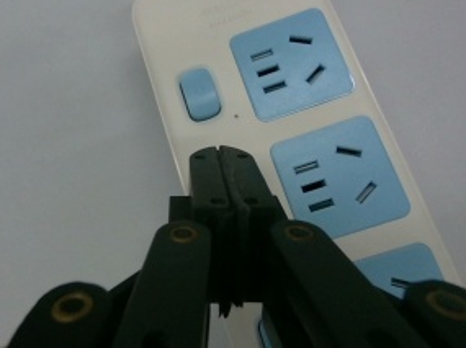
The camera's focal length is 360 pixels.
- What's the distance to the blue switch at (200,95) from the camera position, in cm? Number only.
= 12.4
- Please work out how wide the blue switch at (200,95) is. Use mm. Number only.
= 11
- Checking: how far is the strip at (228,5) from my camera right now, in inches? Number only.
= 5.1
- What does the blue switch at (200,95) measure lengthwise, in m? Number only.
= 0.019
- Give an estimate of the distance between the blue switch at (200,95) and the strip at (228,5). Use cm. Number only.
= 3.7
